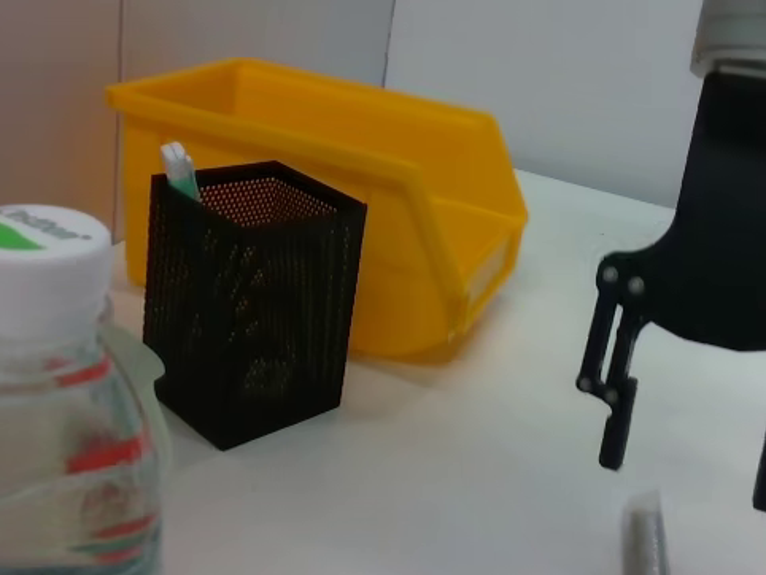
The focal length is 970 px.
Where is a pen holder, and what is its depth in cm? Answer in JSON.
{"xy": [251, 266], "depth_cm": 40.9}
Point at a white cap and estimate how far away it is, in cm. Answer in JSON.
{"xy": [26, 267], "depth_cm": 19.1}
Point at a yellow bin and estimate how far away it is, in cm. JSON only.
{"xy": [379, 159], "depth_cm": 48.4}
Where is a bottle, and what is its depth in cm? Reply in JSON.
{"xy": [50, 464], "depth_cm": 21.4}
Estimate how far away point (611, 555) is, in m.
0.41
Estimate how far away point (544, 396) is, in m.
0.53
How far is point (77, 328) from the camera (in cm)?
20.4
